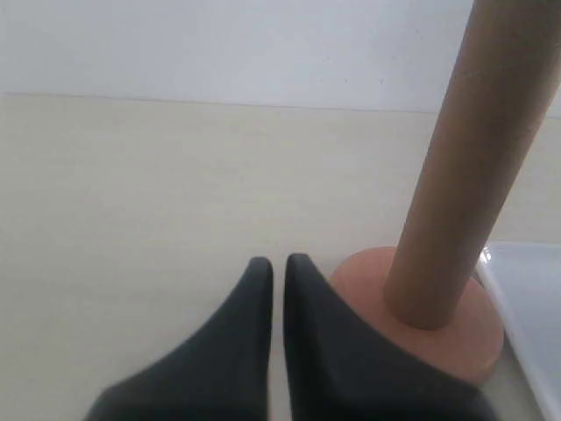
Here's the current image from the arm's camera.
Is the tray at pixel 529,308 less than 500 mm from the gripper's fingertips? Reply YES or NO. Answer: YES
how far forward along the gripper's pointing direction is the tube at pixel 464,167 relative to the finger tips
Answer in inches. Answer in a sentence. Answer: For the fingertips to be even with the tube at pixel 464,167, the arm must advance 4 in.
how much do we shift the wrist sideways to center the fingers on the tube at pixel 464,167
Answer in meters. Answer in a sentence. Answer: The horizontal offset in the image from the tool tip to the tube at pixel 464,167 is 0.09 m to the right.
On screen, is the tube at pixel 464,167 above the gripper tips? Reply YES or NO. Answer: YES.
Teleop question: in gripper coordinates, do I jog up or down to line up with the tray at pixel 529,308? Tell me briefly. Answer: It's down.
